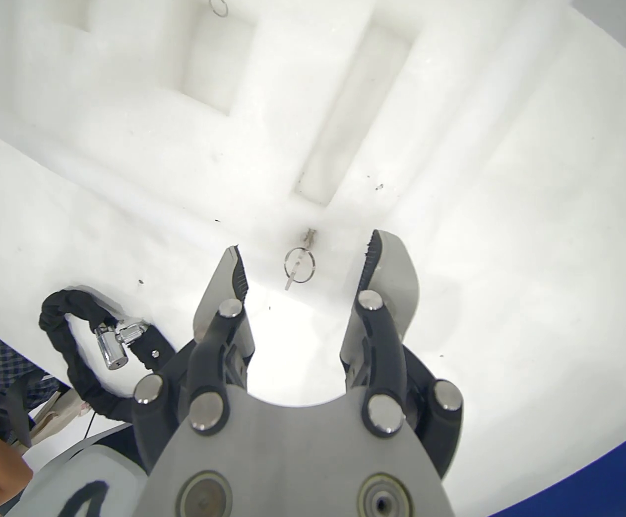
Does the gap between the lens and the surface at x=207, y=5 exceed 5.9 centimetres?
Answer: Yep
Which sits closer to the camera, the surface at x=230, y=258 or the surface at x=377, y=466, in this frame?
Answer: Between the surface at x=230, y=258 and the surface at x=377, y=466, the lens is nearest to the surface at x=377, y=466.
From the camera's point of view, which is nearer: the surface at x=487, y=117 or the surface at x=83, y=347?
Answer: Between the surface at x=487, y=117 and the surface at x=83, y=347, the lens is nearest to the surface at x=487, y=117.
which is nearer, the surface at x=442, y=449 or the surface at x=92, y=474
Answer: Of the surface at x=442, y=449 and the surface at x=92, y=474, the shallower in depth is the surface at x=442, y=449.
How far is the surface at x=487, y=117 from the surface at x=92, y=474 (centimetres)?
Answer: Between the surface at x=487, y=117 and the surface at x=92, y=474, the distance is 67.6 centimetres.
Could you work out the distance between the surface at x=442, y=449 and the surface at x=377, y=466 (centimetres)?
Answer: Straight-line distance, the surface at x=442, y=449 to the surface at x=377, y=466: 2.2 centimetres.
